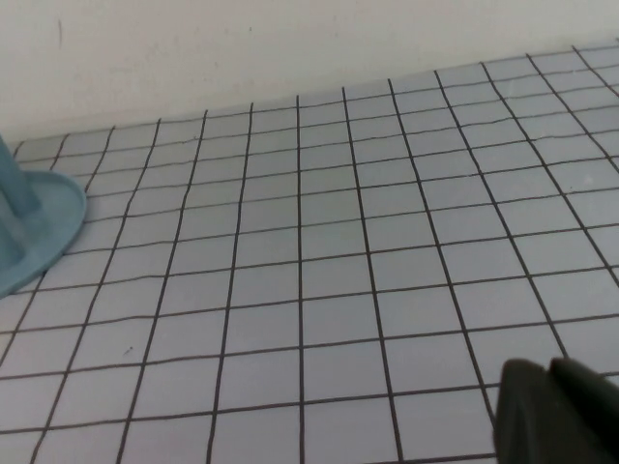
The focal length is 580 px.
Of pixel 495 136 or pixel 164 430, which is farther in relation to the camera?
pixel 495 136

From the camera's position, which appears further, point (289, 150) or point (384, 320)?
point (289, 150)

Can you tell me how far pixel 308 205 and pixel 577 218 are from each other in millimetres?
181

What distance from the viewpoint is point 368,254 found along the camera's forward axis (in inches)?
14.98

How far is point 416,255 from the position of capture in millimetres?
375

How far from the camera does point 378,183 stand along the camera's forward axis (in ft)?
1.443

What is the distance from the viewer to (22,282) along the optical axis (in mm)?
393

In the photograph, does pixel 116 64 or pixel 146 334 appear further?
pixel 116 64

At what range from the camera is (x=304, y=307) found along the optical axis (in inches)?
13.79

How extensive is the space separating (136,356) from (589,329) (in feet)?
0.820

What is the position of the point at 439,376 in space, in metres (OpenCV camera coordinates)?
(0.071, 0.071, 0.303)

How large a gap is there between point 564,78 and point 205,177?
33.2 cm

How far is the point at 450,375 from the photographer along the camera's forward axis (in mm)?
303

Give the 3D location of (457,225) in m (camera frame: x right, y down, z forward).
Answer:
(0.105, -0.009, 0.393)

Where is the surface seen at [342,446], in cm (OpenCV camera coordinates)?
(1.9, 9.9, 27.9)

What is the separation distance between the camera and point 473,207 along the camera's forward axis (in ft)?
1.330

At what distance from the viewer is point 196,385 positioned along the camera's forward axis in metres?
0.316

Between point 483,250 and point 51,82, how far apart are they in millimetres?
409

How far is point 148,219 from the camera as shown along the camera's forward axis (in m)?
0.436

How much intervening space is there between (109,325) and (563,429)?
313 millimetres

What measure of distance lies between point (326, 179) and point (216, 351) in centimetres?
17.6
